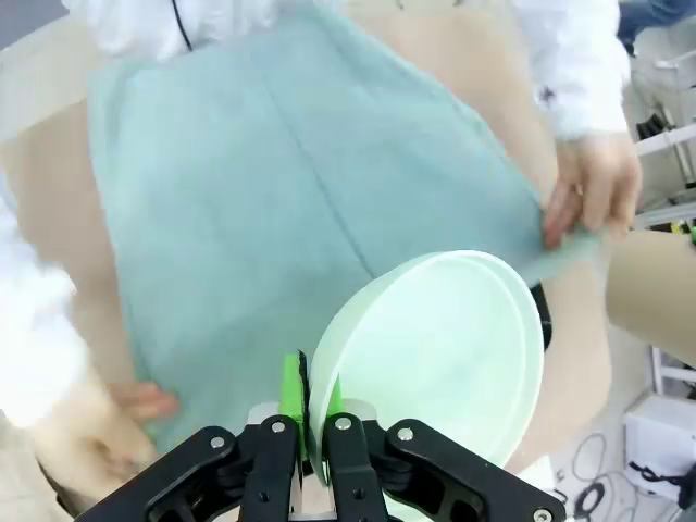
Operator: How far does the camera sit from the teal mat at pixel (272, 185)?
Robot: 37 centimetres.
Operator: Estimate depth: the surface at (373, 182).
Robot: 38 centimetres.
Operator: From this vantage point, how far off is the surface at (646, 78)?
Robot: 181 centimetres.
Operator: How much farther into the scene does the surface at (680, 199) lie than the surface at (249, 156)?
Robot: 135 centimetres.
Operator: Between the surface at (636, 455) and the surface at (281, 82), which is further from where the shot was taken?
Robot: The surface at (636, 455).
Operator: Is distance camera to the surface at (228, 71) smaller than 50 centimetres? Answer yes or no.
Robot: Yes.
